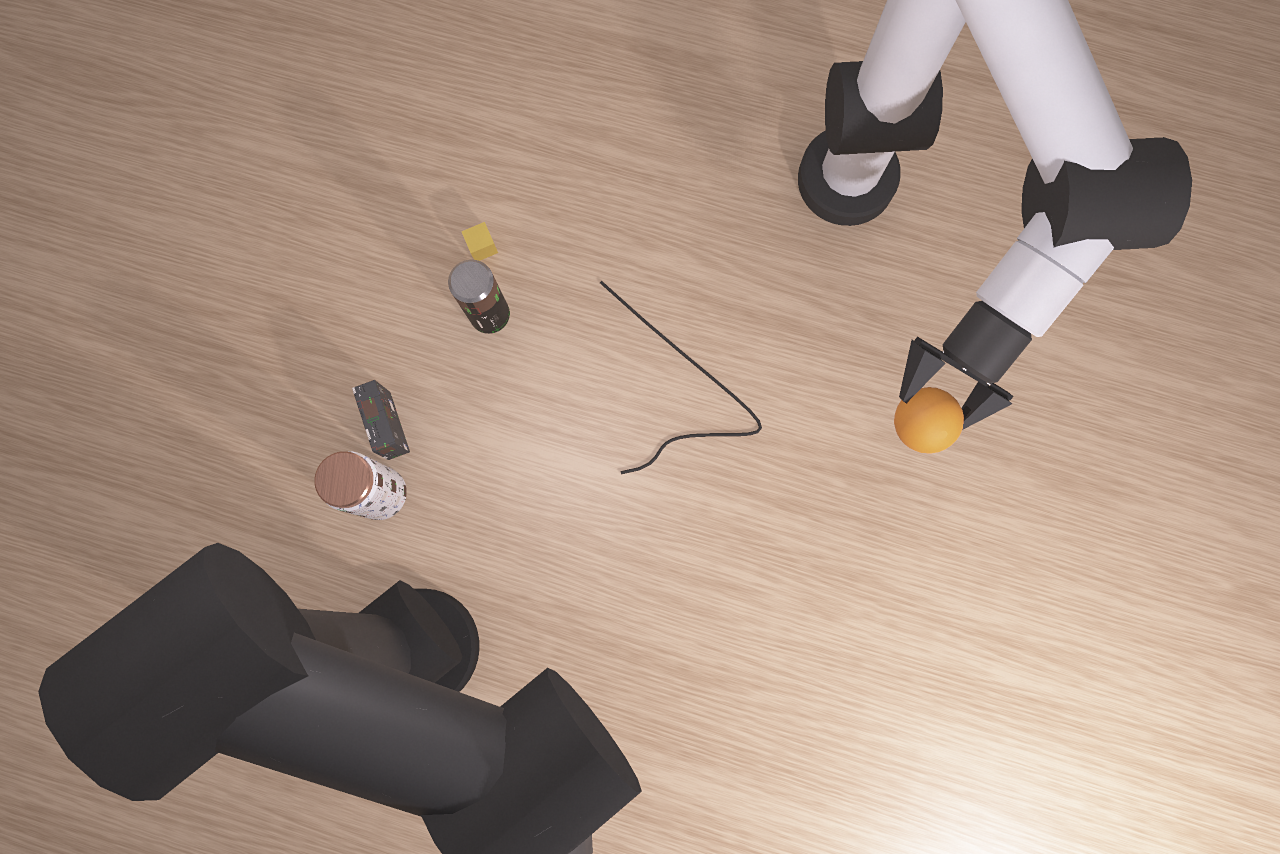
Between the surface at (x=332, y=725) and the can seen at (x=479, y=296), how much farther out is the latter? -> around 0.483 m
Between the surface at (x=303, y=688) and the box seen at (x=380, y=420), how much farther out is the latter? -> around 0.524 m
Between the surface at (x=77, y=660) and the surface at (x=661, y=312), how much farther out is the latter? -> around 0.643 m
How far does the camera sit from the cube seen at (x=479, y=242)? -> around 1.163 m
How far does the surface at (x=1222, y=273) lie from the point of view of this shot? -> around 1.179 m
Tell me how far it is between the cube seen at (x=479, y=242) and the can seen at (x=479, y=296). -> around 0.149 m
Need depth of the surface at (x=623, y=473) from the camera. -> around 1.135 m
